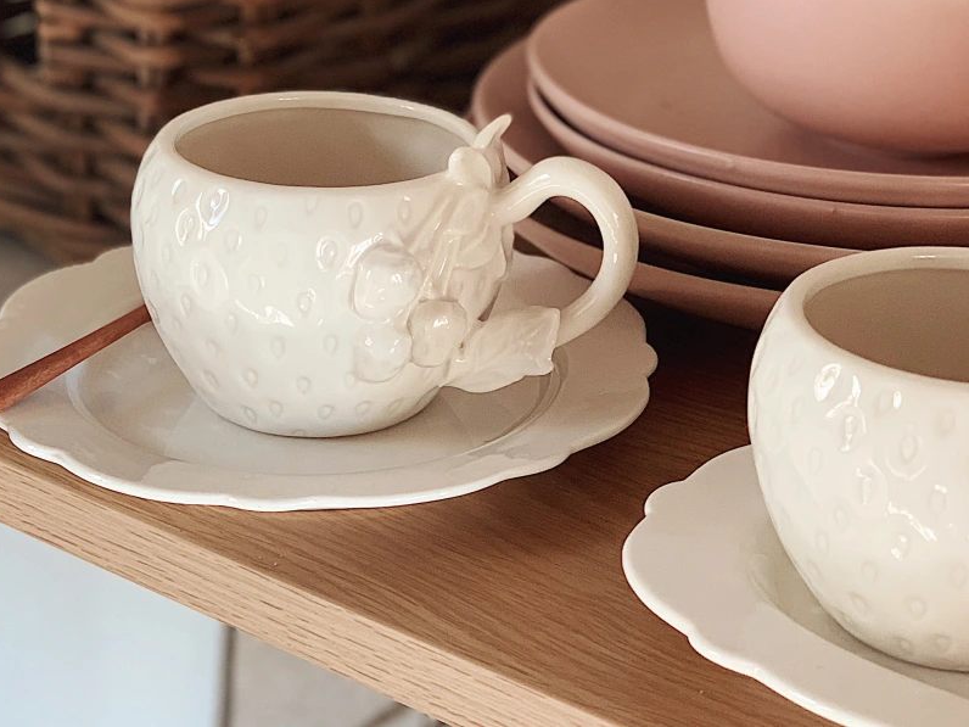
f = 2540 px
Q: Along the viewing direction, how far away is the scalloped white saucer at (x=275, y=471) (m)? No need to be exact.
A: roughly 0.60 m
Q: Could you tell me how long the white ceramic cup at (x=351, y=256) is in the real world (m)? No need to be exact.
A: roughly 0.12 m
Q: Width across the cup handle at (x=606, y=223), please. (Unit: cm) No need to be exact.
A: roughly 3 cm
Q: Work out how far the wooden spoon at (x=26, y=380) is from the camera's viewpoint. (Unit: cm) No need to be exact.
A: roughly 62 cm
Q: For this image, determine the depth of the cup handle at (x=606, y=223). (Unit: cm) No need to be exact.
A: roughly 60 cm
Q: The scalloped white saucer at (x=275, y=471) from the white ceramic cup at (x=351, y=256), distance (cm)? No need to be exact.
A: roughly 6 cm
